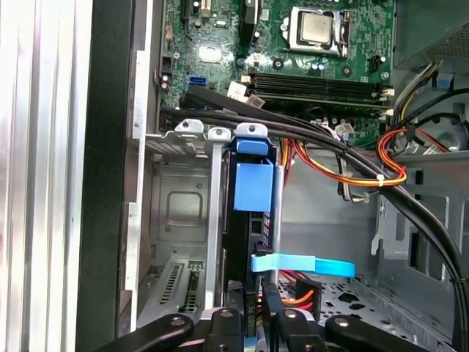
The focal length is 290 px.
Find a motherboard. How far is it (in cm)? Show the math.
Position in the image: (300, 54)
Endpoints: (161, 68), (389, 72)
Size in pixels = √((389 − 161)² + (72 − 68)²) = 228 px
True size ≈ 24.2 cm
Depth = focal length × true size ÷ size in pixels = 290 × 24.2 ÷ 228 = 30.8 cm
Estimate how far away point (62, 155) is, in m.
0.302
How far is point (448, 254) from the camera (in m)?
0.201
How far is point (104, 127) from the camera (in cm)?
13.7
